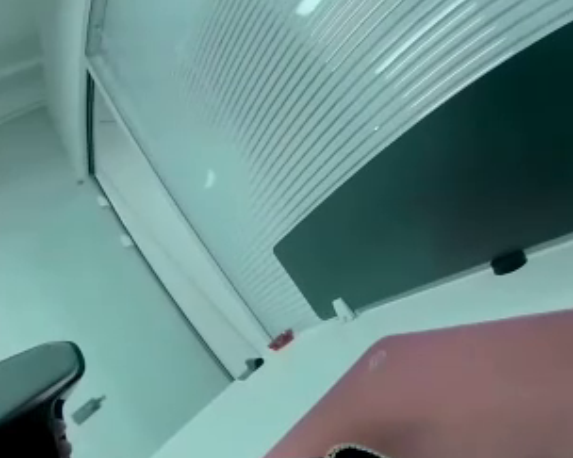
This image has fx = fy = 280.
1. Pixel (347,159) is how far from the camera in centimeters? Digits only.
55.2
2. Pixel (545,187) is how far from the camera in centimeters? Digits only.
29.3
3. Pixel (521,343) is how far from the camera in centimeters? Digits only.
18.8
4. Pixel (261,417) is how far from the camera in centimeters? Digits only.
41.7
